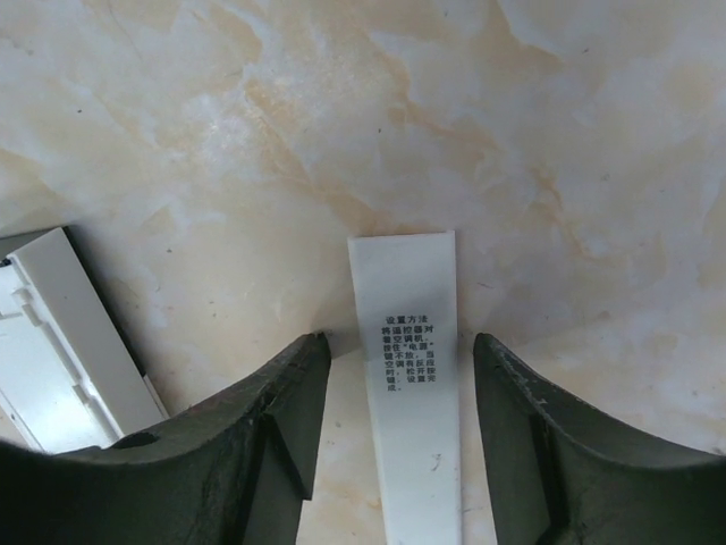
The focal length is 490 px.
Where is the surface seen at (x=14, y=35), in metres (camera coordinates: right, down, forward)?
(-0.082, -0.056, 0.123)

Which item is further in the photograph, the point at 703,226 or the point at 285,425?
the point at 703,226

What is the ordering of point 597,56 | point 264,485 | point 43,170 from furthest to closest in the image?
point 43,170
point 597,56
point 264,485

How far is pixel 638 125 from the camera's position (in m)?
0.117

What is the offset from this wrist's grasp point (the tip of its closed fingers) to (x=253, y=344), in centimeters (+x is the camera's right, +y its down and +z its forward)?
(-4.4, 0.1, 0.7)

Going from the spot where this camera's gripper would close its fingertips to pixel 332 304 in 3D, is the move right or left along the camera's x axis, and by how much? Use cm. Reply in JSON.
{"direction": "left", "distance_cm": 1.9}

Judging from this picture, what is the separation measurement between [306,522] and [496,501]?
105mm

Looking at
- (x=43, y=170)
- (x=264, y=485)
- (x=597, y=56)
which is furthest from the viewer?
(x=43, y=170)

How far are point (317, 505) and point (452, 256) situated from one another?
0.365ft

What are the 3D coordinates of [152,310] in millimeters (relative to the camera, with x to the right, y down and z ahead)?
(-62, 11, 153)

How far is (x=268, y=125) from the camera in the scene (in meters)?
0.126

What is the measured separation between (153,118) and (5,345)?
6.9 cm

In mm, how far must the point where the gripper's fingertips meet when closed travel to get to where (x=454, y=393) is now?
27

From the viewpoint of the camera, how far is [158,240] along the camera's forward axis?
0.143 metres

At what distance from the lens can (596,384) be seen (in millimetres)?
151

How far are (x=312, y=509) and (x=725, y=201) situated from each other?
0.558 feet

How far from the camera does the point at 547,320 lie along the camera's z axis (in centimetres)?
14.2

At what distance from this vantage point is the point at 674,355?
5.66 inches

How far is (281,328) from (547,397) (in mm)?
86

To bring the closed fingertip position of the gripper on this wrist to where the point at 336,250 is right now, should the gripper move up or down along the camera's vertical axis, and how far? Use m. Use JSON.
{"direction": "up", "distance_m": 0.028}

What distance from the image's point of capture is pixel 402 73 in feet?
0.386

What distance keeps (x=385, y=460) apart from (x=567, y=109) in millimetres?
127

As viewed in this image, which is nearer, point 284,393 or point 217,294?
point 284,393

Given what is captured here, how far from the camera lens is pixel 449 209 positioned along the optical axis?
131 millimetres

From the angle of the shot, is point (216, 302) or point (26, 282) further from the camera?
point (216, 302)

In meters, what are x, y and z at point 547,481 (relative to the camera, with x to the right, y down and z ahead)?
(0.027, 0.030, 0.068)

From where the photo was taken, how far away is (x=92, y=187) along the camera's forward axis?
138 mm
